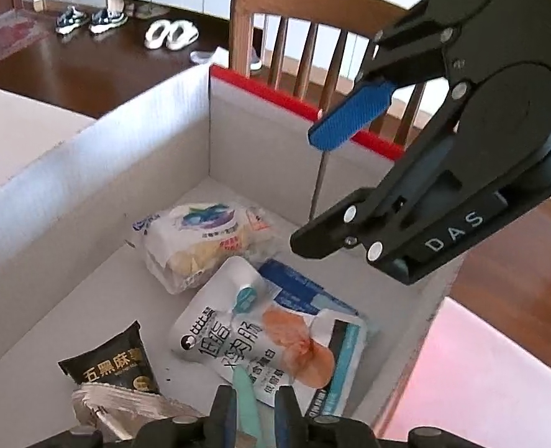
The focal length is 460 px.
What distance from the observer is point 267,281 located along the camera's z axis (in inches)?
11.95

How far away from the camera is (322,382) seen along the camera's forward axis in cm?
26.3

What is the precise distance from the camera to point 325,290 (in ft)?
1.061

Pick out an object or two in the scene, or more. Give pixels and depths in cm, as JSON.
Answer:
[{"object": "white cardboard box", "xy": [61, 220], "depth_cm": 26.2}, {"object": "white pouch", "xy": [229, 332], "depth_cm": 26.4}, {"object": "black packet", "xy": [114, 369], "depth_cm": 23.0}]

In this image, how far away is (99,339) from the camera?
27.5 centimetres

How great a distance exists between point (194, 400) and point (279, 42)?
71.4cm

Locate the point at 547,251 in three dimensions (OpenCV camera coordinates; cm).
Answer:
(102.6, 7.4, 153.2)

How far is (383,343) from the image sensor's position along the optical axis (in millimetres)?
297

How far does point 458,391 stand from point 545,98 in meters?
0.229

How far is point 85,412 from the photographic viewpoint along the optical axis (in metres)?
0.192

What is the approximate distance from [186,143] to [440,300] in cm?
22.3

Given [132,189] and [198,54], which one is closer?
[132,189]

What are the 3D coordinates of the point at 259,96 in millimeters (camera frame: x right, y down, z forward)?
(-10, -86, 306)

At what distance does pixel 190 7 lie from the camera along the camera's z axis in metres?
2.097

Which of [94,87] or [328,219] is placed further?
[94,87]

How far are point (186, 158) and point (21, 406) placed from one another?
0.701ft

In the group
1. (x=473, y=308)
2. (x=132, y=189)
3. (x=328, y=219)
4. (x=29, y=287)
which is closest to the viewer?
(x=328, y=219)

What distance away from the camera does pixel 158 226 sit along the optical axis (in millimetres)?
286
